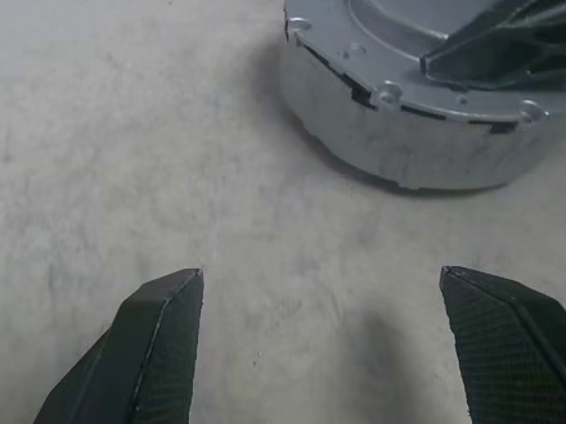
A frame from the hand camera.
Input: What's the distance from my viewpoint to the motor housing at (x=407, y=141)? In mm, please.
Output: It's 127 mm away.
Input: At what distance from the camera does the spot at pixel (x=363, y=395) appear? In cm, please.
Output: It's 10.6 cm away.
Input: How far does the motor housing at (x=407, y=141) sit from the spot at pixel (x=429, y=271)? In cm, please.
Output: Looks like 3.3 cm.
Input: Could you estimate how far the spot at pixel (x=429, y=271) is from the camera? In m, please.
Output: I'd estimate 0.127 m.
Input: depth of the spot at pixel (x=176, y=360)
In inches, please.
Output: 3.5 in, roughly.
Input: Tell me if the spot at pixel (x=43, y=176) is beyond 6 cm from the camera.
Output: Yes.
